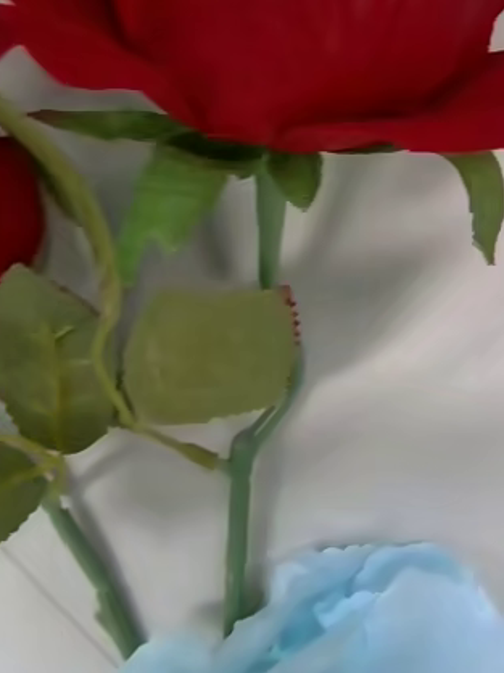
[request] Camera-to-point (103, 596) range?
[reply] 193 millimeters.
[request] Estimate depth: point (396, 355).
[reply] 145 millimeters.
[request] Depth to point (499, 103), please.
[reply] 76 millimeters.
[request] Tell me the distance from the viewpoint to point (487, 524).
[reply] 160 millimeters.
